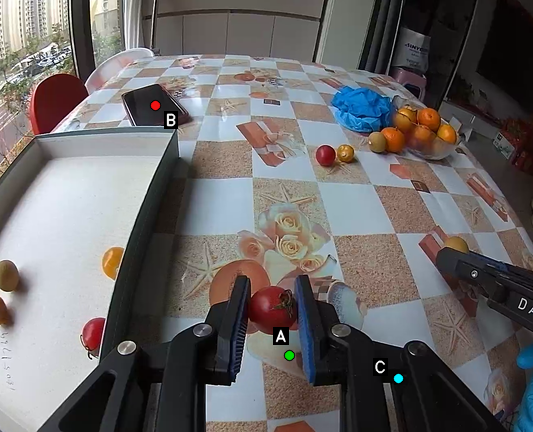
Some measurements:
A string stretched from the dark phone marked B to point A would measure 13.9 inches.
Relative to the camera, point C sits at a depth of 2.3 inches.
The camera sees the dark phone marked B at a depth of 12.3 inches.
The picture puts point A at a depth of 5.3 inches.
